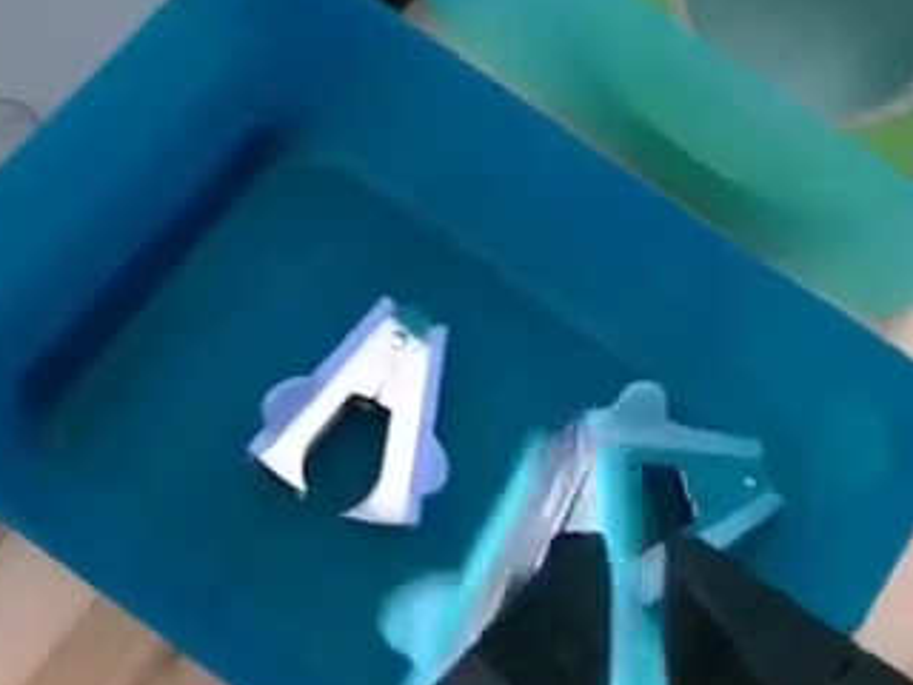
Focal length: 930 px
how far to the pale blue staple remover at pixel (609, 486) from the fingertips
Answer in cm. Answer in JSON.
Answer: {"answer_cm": 5.3}
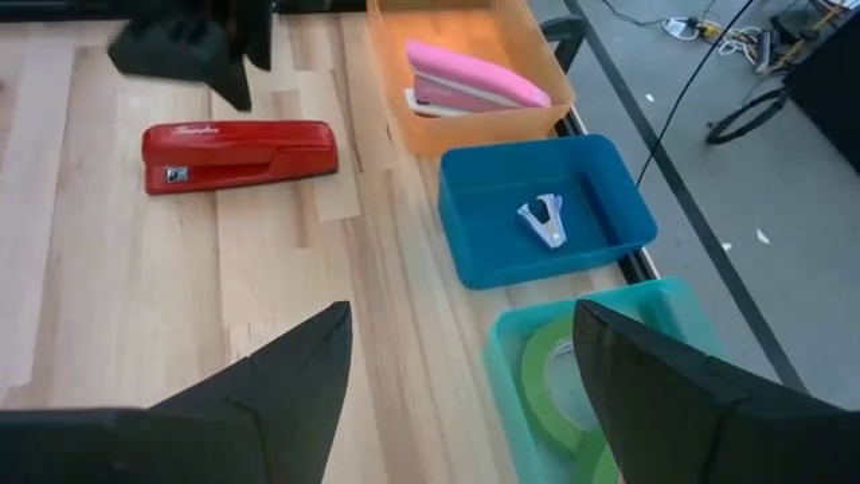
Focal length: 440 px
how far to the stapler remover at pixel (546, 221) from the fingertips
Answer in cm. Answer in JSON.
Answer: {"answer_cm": 36.7}
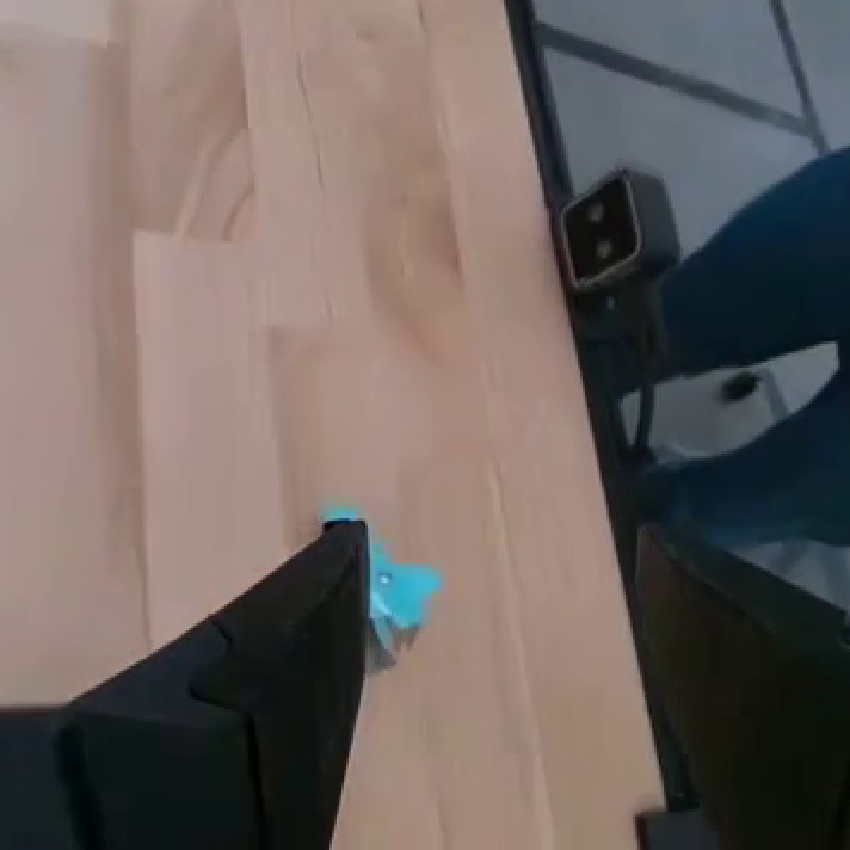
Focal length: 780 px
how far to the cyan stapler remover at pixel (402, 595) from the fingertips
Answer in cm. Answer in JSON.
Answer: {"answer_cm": 15.1}
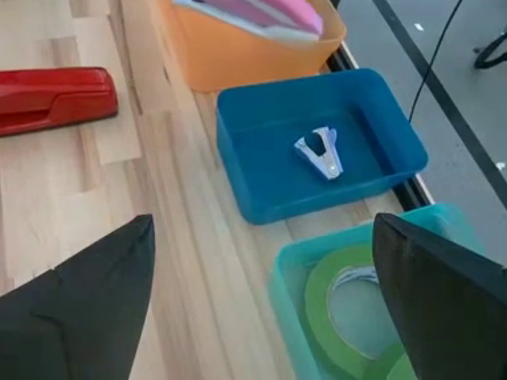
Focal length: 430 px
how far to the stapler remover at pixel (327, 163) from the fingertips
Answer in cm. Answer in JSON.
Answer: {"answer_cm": 35.7}
